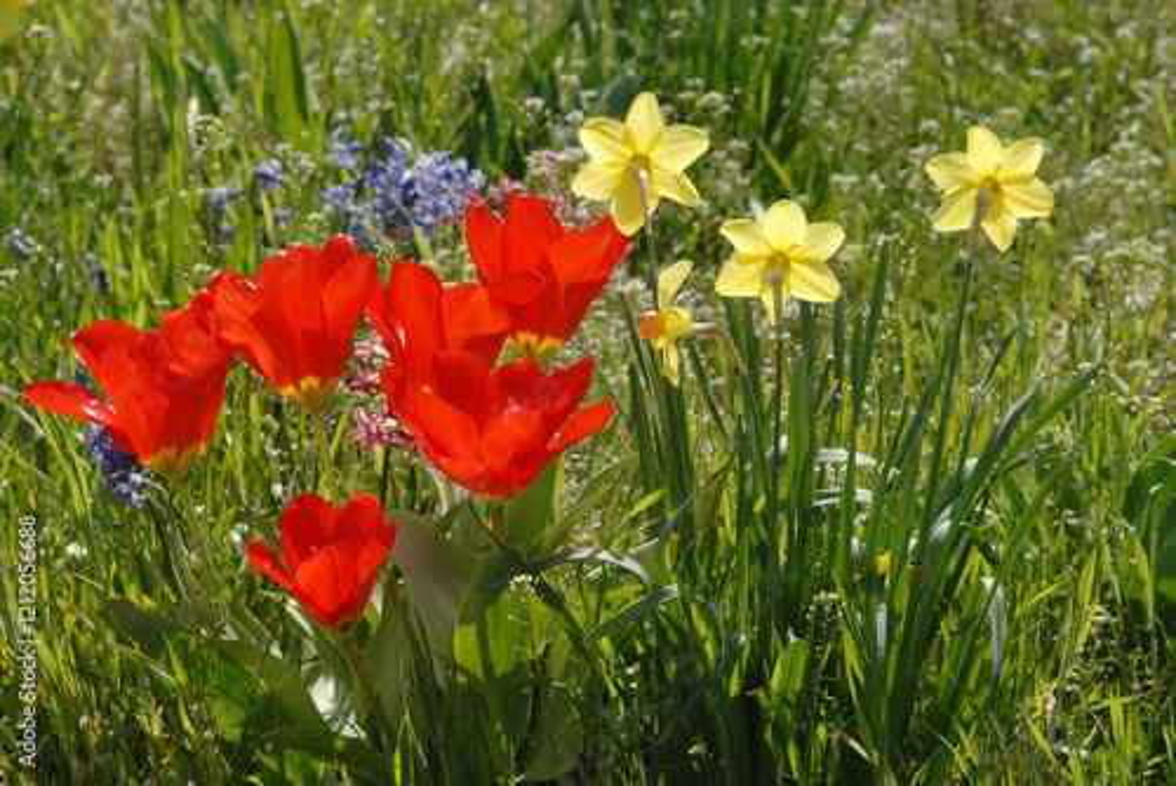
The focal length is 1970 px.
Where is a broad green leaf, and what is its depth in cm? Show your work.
Pixel: (431, 577)
Endpoints: (415, 514), (450, 657)
Size in the image = sqrt((450 - 415)^2 + (657 - 514)^2) = 147 px
Real size: about 7.2 cm
Depth = focal length * real size / size in the image = 1970 * 7.2 / 147 = 96.5 cm
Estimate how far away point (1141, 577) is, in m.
1.137
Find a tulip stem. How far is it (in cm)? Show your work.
Pixel: (198, 551)
Endpoints: (184, 478), (212, 631)
Size in the image = sqrt((212 - 184)^2 + (631 - 478)^2) = 156 px
Real size: about 7.9 cm
Depth = focal length * real size / size in the image = 1970 * 7.9 / 156 = 99.8 cm
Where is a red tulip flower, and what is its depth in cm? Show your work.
Pixel: (497, 420)
Endpoints: (398, 417), (607, 420)
Size in the image = sqrt((607 - 398)^2 + (420 - 417)^2) = 209 px
Real size: about 9.3 cm
Depth = focal length * real size / size in the image = 1970 * 9.3 / 209 = 87.7 cm
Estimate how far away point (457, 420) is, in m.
0.863
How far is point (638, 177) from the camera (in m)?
0.946
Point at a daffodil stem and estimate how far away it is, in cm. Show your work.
Pixel: (953, 365)
Endpoints: (920, 554), (981, 191)
Size in the image = sqrt((981 - 920)^2 + (554 - 191)^2) = 368 px
Real size: about 17.4 cm
Depth = focal length * real size / size in the image = 1970 * 17.4 / 368 = 93.1 cm
